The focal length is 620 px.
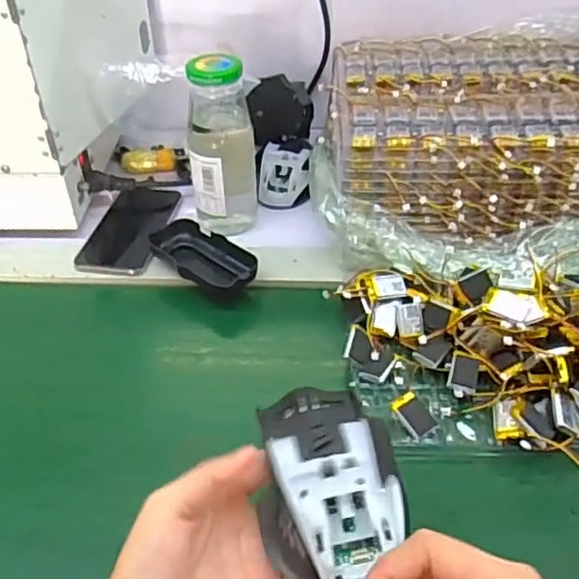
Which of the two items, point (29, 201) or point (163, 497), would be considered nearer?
point (163, 497)

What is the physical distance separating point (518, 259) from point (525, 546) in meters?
0.229

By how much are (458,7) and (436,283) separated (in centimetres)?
36.4

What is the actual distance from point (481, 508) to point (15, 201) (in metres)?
0.486

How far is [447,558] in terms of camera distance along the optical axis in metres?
0.255

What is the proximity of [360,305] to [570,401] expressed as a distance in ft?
0.560

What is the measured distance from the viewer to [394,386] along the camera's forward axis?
18.50 inches

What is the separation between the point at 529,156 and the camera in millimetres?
512

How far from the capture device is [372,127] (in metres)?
0.533

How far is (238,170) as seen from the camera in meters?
0.603

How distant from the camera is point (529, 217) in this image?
539 mm

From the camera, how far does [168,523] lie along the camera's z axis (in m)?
0.290

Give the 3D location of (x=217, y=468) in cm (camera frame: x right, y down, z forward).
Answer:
(-3.6, 8.9, 30.4)

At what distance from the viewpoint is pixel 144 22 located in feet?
2.181

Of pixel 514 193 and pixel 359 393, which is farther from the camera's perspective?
pixel 514 193

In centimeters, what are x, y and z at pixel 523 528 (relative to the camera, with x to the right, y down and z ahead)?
(15.0, 15.3, 40.2)

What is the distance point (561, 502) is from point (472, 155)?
26.6 centimetres

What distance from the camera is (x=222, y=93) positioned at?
54.4cm

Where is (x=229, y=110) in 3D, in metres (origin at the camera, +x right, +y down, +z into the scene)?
(-0.055, -0.164, 0.560)

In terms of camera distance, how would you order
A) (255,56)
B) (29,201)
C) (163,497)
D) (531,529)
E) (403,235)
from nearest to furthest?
(163,497) < (531,529) < (403,235) < (29,201) < (255,56)

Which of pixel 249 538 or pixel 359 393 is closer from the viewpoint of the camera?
pixel 249 538

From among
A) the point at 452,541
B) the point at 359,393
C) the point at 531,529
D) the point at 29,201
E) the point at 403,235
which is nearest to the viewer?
the point at 452,541

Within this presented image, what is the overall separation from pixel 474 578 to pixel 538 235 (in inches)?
13.85
